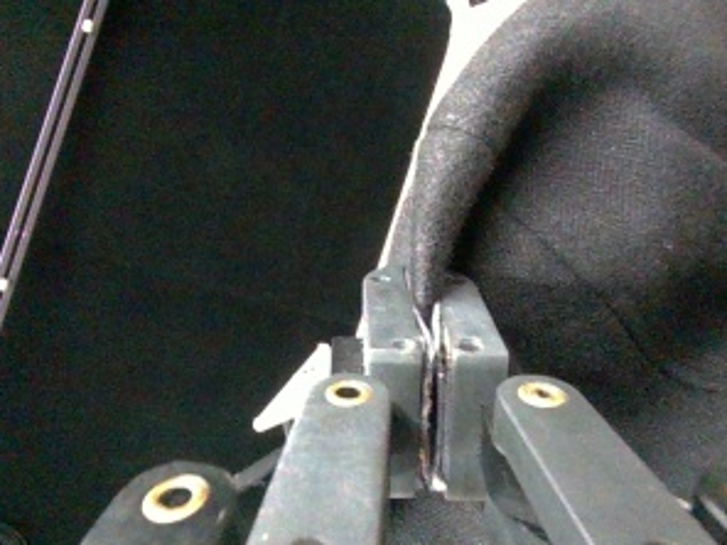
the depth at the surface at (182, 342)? 49.9 in
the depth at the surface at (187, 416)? 51.8 in
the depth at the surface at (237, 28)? 45.5 in
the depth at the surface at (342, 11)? 49.2 in
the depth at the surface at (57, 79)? 39.5 in
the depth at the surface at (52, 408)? 46.1 in
